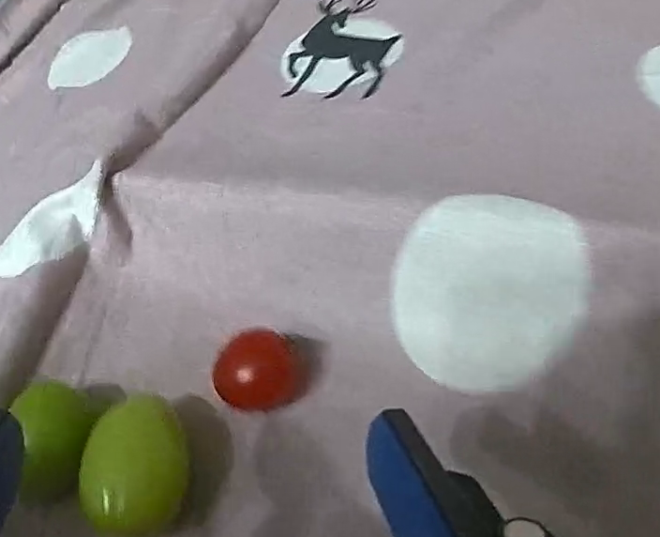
(1) Identify the one closer to the camera: the spot at (x=141, y=258) or the spot at (x=489, y=467).
Solution: The spot at (x=489, y=467)
(2) Is the spot at (x=528, y=287) less than 3 inches away from where the picture was taken? Answer yes or no.
Solution: No
(3) Which is nearer to us in this shot, the spot at (x=60, y=488) or the spot at (x=126, y=357)?
Solution: The spot at (x=60, y=488)
(4) Find the depth of the spot at (x=177, y=383). I need it in inches. No need to be exact.
Solution: About 8 inches
